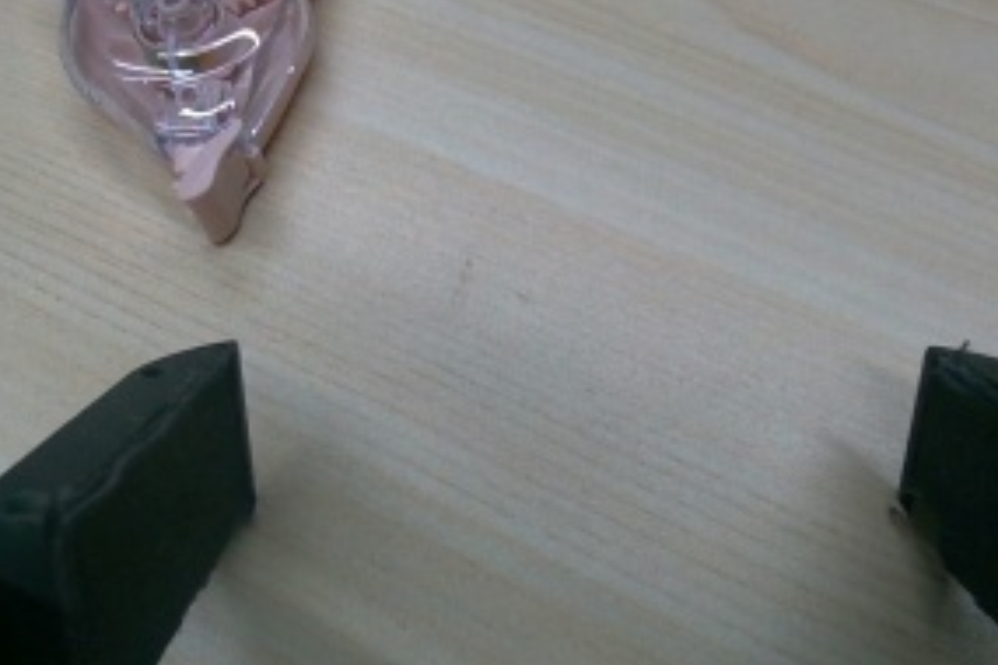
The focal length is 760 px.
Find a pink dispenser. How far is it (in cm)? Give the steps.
Position in the image: (190, 15)
Opposite edges: (71, 77), (302, 77)
Size in the image = 302 - 71 = 231 px
Physical size ≈ 3.6 cm
Distance from the camera = focal length · physical size / size in the image = 760 · 3.6 / 231 = 11.8 cm
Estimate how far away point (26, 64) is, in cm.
13.6
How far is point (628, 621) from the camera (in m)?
0.09
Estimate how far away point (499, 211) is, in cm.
12.1
